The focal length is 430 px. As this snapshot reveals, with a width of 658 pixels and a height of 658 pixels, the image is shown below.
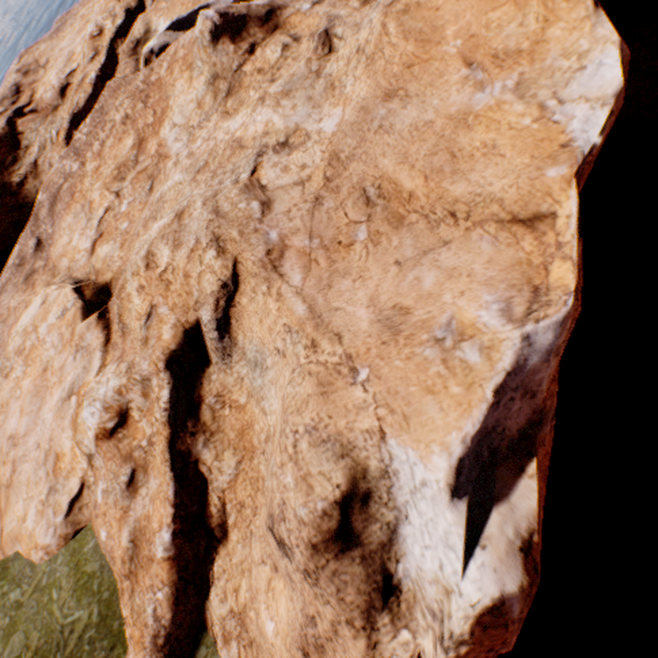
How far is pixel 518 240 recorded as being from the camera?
12918mm

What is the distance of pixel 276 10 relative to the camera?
25955 millimetres

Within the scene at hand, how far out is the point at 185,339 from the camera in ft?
57.1

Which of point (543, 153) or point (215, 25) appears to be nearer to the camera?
point (543, 153)

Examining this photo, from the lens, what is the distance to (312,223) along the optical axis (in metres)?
16.8

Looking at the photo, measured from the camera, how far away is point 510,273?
12.5m

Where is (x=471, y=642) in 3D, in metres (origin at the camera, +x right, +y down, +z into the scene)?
(3.03, 6.64, 9.73)

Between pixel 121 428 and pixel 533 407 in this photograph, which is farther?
pixel 121 428

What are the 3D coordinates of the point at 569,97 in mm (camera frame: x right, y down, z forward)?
(7591, -7356, 13457)

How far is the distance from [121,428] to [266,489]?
7.01 metres

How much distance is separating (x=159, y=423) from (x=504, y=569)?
12.4 m

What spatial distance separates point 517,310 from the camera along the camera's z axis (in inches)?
464

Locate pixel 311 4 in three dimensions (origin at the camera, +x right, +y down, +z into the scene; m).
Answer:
(-1.07, -19.89, 25.43)

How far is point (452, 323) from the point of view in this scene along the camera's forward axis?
12090mm

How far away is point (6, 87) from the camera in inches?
1859

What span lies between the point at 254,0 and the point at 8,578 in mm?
36251

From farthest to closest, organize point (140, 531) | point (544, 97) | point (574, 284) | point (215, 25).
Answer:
point (215, 25) → point (140, 531) → point (544, 97) → point (574, 284)

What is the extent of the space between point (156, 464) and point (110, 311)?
32.0 ft

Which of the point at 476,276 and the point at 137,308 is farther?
the point at 137,308

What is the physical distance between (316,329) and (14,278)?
85.6 feet

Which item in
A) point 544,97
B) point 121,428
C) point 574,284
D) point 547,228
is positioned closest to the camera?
point 574,284

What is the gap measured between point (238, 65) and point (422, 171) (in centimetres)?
1709

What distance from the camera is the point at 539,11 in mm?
14440
